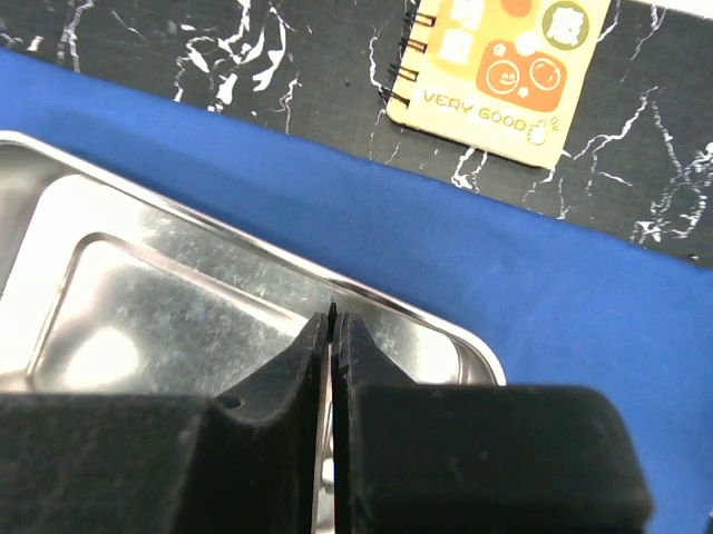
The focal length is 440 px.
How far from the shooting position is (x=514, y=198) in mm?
207

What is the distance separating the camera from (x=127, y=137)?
0.208 meters

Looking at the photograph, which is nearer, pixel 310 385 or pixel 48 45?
pixel 310 385

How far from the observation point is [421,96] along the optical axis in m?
0.195

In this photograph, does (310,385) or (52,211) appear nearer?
(310,385)

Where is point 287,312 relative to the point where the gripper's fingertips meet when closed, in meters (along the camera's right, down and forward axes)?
(-0.025, 0.003, 0.061)

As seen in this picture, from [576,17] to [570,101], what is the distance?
0.120ft

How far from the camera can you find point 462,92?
0.636ft

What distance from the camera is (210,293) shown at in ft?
0.697

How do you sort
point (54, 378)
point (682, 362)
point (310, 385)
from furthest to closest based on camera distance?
point (54, 378) > point (682, 362) > point (310, 385)

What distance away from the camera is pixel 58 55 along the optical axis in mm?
214

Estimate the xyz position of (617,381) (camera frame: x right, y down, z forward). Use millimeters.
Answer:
(120, 51, 200)

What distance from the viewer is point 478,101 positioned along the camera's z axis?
0.636 ft

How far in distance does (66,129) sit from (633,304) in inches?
11.02

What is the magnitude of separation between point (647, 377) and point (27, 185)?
298mm

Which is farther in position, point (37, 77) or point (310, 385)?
point (37, 77)

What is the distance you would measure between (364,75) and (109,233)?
146 millimetres

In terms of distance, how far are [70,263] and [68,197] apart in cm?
3.2

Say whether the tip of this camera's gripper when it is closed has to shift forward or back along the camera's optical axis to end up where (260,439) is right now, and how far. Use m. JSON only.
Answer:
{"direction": "back", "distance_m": 0.100}

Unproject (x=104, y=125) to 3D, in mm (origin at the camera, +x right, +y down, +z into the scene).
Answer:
(-122, -70, 209)

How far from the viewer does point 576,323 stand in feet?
0.656

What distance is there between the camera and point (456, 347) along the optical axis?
20.5 cm

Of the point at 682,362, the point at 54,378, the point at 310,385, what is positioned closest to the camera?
the point at 310,385

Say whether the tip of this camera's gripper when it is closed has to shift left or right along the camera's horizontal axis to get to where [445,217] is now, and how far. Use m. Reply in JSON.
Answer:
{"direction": "right", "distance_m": 0.048}

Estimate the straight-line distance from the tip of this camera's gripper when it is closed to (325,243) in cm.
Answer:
6.4

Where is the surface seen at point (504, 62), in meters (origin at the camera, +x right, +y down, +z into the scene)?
(0.065, -0.092, 0.192)

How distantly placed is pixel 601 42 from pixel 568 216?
0.081m
